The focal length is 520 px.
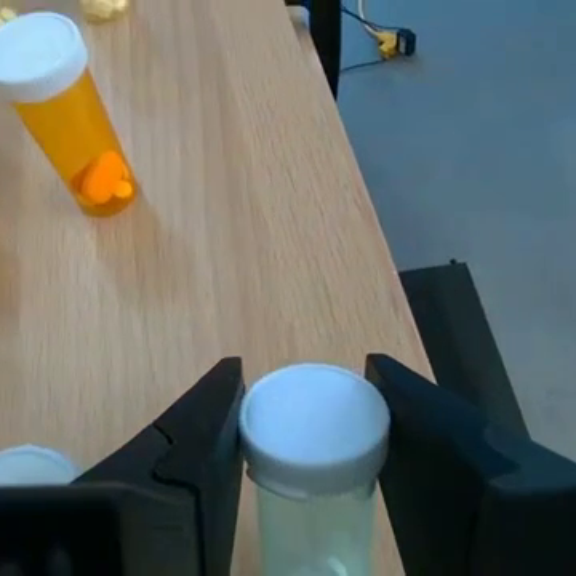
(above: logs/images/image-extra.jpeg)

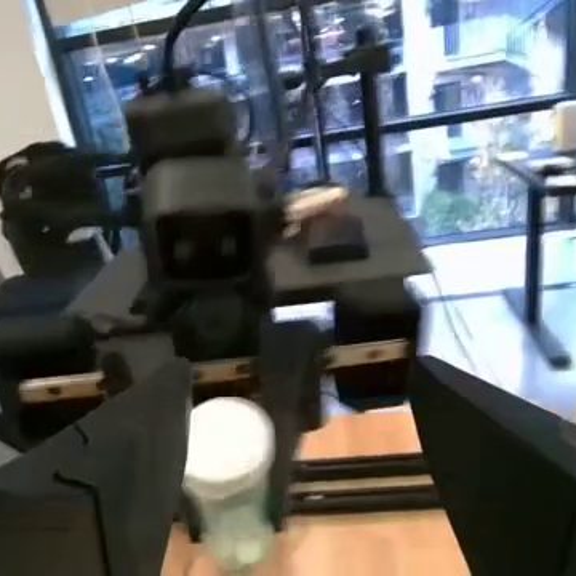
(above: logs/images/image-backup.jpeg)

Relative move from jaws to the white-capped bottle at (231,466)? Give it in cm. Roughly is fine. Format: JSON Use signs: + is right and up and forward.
{"right_cm": -2, "up_cm": -3, "forward_cm": 1}
